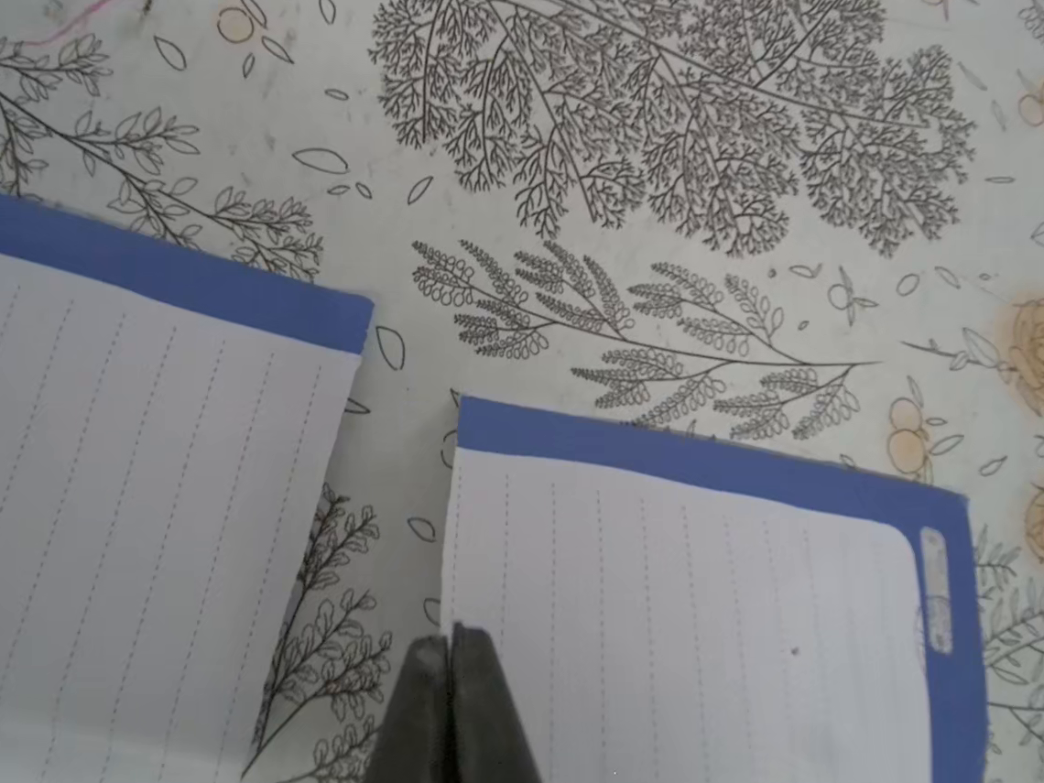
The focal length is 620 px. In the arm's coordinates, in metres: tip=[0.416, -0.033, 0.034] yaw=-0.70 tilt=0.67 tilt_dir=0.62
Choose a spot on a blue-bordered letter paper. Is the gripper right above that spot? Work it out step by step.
Blue-bordered letter paper: pixel (692, 613)
Going straight down, the gripper lands at: (415, 612)
Offset right in the picture ~ 0.057 m
Offset up in the picture ~ -0.003 m
Picture right, in the arm's axes = (cos(yaw), sin(yaw)) = (cos(-0.70), sin(-0.70)) = (0.765, -0.644)
Picture up, in the arm's axes = (-sin(yaw), cos(yaw)) = (0.644, 0.765)
Move = offset right * picture right + offset up * picture up = 0.057 * (0.765, -0.644) + (-0.003) * (0.644, 0.765) = (0.042, -0.039) m
Goal = tip + move = (0.416, -0.033) + (0.042, -0.039) = (0.458, -0.072) m
Length of the move = sqrt(0.042**2 + (-0.039)**2) = 0.057 m
Lined up (within 0.02 m)? 0.057 >= 0.02, so no
